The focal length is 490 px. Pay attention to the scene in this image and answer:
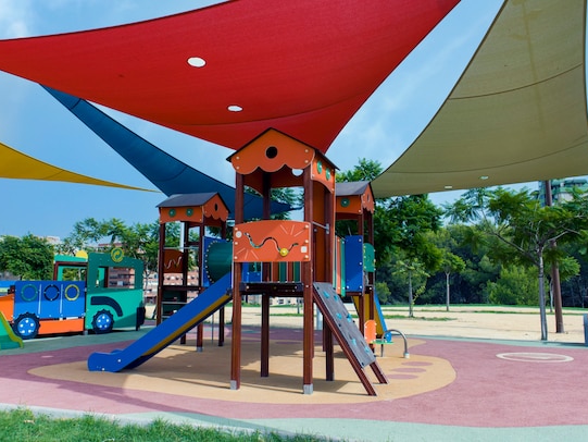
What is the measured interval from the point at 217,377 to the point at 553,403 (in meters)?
4.22

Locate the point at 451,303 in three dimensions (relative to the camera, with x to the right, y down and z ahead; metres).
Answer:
(18.65, 9.72, 58.59)

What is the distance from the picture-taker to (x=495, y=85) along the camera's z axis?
7094 millimetres

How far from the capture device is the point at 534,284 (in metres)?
47.0

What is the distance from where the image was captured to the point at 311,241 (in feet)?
20.0

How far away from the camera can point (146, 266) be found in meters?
30.3

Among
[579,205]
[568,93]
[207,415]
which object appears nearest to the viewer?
[207,415]

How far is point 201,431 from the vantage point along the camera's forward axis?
3.79 metres

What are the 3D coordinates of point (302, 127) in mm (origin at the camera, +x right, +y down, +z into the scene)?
(170, -1842, 9713)

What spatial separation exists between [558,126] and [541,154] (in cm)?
143

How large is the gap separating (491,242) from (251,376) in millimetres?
11534

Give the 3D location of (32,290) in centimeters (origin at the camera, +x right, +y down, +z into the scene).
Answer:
(-661, 174, 1215)

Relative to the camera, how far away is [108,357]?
7170 mm

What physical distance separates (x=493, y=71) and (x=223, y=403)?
5.50 metres

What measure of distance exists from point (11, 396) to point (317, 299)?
357 cm

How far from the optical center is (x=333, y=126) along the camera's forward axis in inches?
398

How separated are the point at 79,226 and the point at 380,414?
4387 cm

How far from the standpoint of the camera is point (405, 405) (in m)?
5.18

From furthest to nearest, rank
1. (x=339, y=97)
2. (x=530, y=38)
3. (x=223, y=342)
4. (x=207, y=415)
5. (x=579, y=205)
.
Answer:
(x=579, y=205), (x=223, y=342), (x=339, y=97), (x=530, y=38), (x=207, y=415)

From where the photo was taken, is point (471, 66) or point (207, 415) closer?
point (207, 415)

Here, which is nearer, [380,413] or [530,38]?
[380,413]

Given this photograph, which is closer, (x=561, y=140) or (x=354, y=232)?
(x=561, y=140)

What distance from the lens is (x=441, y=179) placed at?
454 inches
